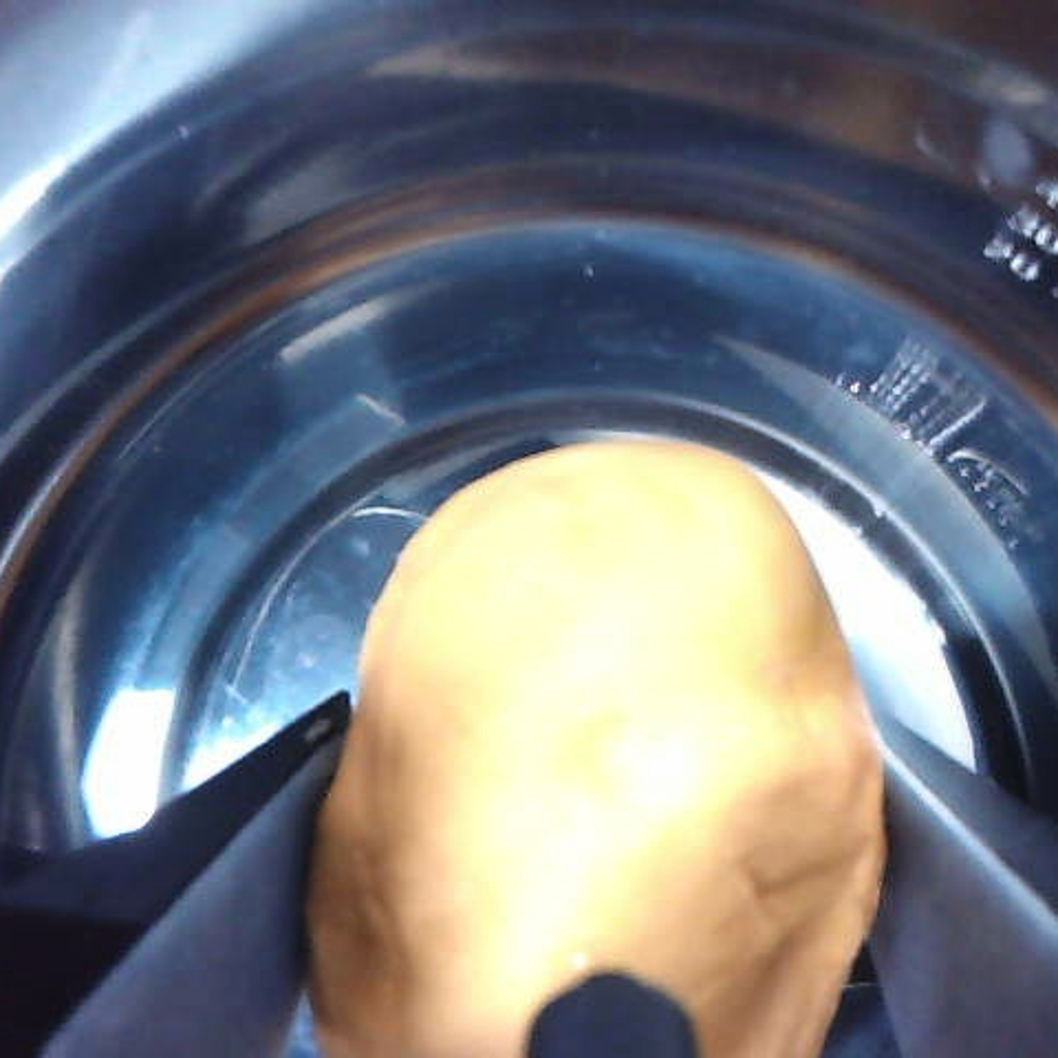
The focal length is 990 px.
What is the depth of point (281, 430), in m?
0.16
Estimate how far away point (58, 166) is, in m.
0.11
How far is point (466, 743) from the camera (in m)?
0.09
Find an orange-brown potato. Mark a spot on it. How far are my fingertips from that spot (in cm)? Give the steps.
Where the fingertips would meet: at (594, 717), depth ≈ 13.4 cm
Orange-brown potato: at (613, 761), depth ≈ 8.2 cm
Forward = object depth − fingertip depth = 8.2 − 13.4 = -5.2 cm
Right of the fingertips ≈ 0.2 cm
Down from the fingertips ≈ -0.6 cm
Distance = √(forward² + right² + down²) = √((-5.2)² + 0.2² + (-0.6)²) = 5.2 cm
